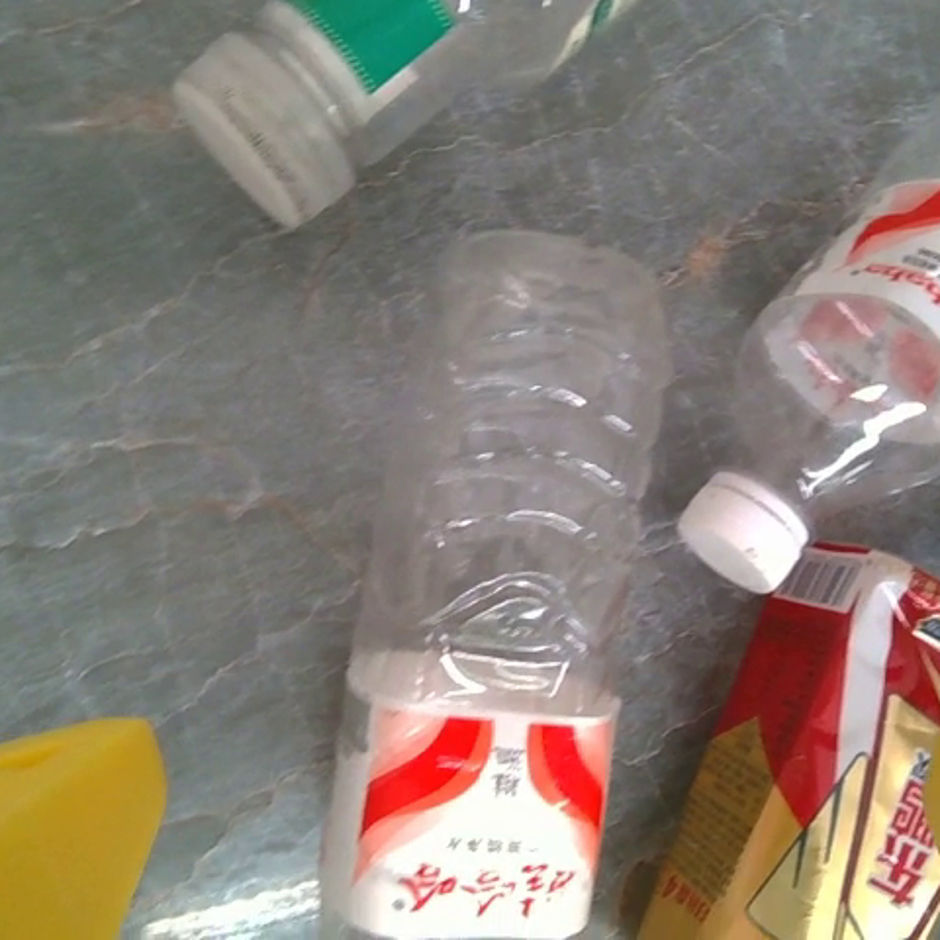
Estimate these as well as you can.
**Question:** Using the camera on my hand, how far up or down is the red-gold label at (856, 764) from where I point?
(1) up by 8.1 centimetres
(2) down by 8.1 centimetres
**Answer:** (2) down by 8.1 centimetres

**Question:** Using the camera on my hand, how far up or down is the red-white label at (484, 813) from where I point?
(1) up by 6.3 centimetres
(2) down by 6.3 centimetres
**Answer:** (2) down by 6.3 centimetres

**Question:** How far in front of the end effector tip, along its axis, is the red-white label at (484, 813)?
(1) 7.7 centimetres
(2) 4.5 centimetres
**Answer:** (2) 4.5 centimetres

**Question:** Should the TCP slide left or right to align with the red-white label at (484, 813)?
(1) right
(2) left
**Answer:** (2) left

